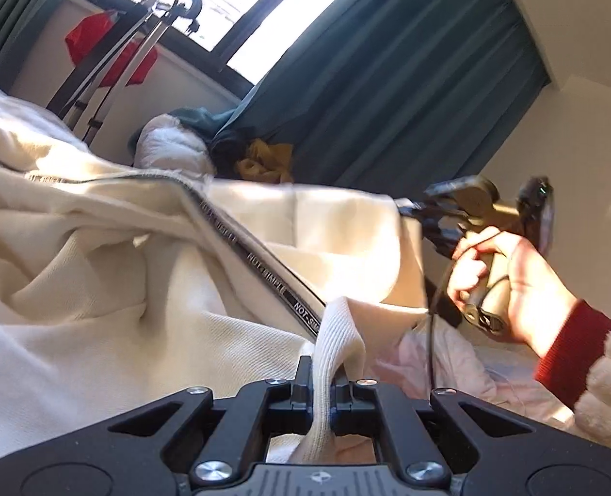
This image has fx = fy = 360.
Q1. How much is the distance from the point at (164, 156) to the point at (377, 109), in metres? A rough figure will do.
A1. About 1.1 m, straight-line.

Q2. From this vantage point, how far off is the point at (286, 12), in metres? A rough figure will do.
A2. Maybe 1.5 m.

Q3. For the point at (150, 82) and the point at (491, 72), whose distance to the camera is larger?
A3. That's the point at (491, 72).

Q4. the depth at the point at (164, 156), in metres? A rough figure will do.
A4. Maybe 1.0 m.

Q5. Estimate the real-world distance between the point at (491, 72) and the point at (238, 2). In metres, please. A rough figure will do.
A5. Just about 1.5 m.

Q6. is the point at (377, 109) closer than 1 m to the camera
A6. no

